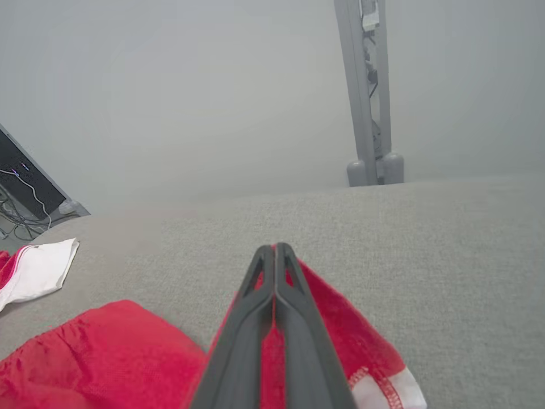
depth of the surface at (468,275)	20.4 centimetres
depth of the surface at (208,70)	53.9 centimetres
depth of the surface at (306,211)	32.7 centimetres
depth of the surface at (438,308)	19.0 centimetres
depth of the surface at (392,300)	20.4 centimetres
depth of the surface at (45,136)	77.4 centimetres
